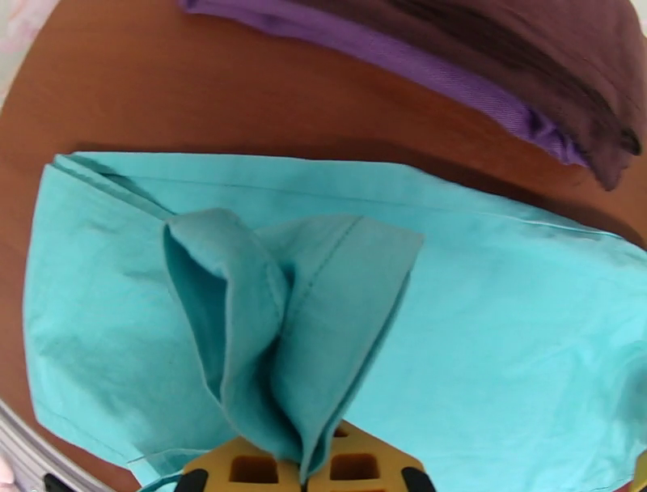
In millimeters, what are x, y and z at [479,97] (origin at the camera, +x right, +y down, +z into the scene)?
(98, -91, 161)

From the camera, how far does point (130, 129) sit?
0.188m

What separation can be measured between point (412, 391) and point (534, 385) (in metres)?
0.095

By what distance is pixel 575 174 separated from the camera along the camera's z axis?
0.588 ft

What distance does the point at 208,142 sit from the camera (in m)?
0.187

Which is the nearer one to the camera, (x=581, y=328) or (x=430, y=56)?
(x=430, y=56)

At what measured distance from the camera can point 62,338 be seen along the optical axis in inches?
7.76

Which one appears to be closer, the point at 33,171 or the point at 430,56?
the point at 430,56

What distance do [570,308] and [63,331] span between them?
363mm

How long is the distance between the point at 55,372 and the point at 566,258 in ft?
1.246

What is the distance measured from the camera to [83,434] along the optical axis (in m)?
0.200

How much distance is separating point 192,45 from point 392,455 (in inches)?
9.43

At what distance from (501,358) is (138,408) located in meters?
0.242

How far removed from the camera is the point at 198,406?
0.630 ft

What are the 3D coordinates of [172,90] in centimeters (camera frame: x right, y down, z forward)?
(-8.7, -10.6, 18.6)

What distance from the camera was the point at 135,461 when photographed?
0.194m

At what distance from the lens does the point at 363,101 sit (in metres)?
0.183

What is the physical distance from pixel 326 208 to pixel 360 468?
0.140 m

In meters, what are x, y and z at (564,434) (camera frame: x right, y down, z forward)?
(0.209, 0.145, 0.182)

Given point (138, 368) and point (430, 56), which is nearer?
point (430, 56)

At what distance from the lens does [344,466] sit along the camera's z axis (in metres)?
0.067
